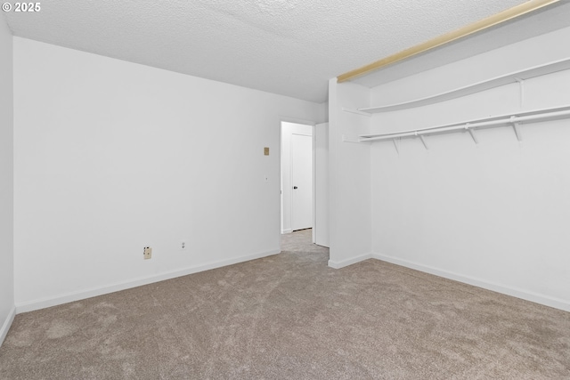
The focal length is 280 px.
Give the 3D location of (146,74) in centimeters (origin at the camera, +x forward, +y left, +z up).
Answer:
(304, 150, 125)

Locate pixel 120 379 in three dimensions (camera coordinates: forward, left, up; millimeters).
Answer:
(1600, 935, -1079)

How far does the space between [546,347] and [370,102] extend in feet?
10.2

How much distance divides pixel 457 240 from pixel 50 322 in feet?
12.8

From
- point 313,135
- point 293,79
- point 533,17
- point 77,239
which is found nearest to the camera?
point 533,17

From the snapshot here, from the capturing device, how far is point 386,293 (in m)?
2.77

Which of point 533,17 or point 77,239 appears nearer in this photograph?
point 533,17

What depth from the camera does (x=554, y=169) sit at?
245cm

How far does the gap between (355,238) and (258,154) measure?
1.77 m

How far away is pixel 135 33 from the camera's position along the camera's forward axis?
7.75ft

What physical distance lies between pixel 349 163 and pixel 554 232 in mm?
2062

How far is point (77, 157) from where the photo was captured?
8.79 ft

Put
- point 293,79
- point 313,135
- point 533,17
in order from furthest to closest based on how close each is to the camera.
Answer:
point 313,135 → point 293,79 → point 533,17

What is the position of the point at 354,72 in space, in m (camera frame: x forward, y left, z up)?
(3.20, -0.80, 1.34)

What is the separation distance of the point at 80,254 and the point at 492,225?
4.07 m

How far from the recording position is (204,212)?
3.50 m

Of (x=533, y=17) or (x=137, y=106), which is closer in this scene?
(x=533, y=17)

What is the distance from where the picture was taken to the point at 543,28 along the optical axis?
2.37 meters

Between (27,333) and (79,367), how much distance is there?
771 mm

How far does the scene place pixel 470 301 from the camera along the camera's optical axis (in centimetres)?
257

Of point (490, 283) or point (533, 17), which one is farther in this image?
point (490, 283)

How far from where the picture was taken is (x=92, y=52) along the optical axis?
106 inches

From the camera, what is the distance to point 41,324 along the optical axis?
7.26 ft
